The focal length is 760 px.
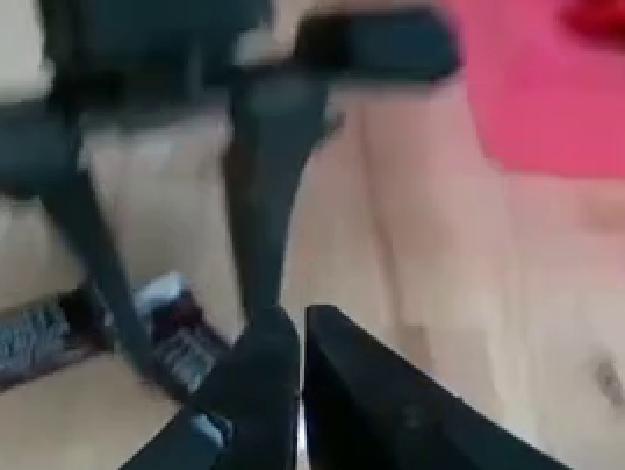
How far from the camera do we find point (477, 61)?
34.6 centimetres

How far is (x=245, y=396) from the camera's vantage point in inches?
3.02

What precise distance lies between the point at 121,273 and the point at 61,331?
4.1 cm

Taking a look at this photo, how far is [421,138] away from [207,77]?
0.479ft

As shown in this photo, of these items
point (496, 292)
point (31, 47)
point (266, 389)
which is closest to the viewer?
point (266, 389)

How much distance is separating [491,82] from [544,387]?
13.1 cm

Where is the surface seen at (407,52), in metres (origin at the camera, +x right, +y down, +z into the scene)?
(0.027, -0.054, 0.226)

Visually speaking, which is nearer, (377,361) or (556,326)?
(377,361)

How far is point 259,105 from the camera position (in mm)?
218

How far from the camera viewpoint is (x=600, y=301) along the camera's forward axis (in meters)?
0.293

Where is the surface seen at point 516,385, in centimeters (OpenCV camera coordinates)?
(6.8, 5.0, 26.4)

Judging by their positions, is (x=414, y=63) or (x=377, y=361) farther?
(x=414, y=63)

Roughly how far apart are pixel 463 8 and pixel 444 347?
0.179m

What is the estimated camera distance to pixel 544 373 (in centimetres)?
26.8

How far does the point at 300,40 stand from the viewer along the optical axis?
238mm

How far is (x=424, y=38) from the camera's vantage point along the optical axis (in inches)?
8.99

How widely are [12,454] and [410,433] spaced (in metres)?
0.187

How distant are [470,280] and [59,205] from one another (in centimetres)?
15.7

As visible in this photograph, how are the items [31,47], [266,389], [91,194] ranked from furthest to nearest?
[31,47] → [91,194] → [266,389]

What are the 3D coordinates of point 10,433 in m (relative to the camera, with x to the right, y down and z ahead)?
(-0.093, 0.061, 0.225)

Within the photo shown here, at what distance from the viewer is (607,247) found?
31.1 cm

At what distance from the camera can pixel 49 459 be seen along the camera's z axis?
22.2 cm

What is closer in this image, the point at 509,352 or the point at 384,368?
the point at 384,368
